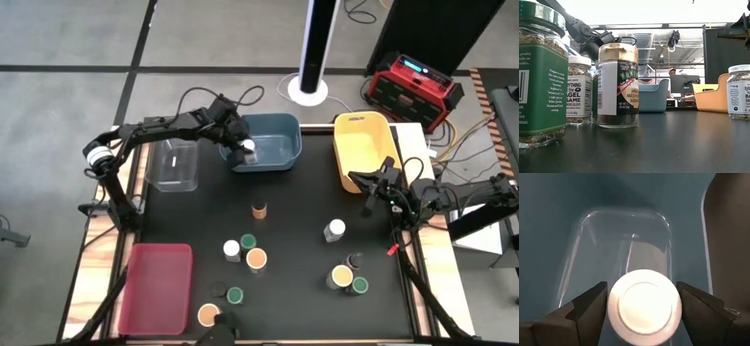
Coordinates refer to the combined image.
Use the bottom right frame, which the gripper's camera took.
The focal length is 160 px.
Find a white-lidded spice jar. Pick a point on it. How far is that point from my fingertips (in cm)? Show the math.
Where the fingertips would meet: at (642, 287), depth ≈ 11.0 cm
White-lidded spice jar: at (644, 308), depth ≈ 7.8 cm
Ahead = object depth − fingertip depth = 7.8 − 11.0 = -3.2 cm
Right of the fingertips ≈ -0.2 cm
Down from the fingertips ≈ 0.4 cm
Total distance = √(ahead² + right² + down²) = √((-3.2)² + (-0.2)² + 0.4²) = 3.2 cm
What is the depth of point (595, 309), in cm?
7.7
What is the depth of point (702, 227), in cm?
16.1
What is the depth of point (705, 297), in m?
0.08
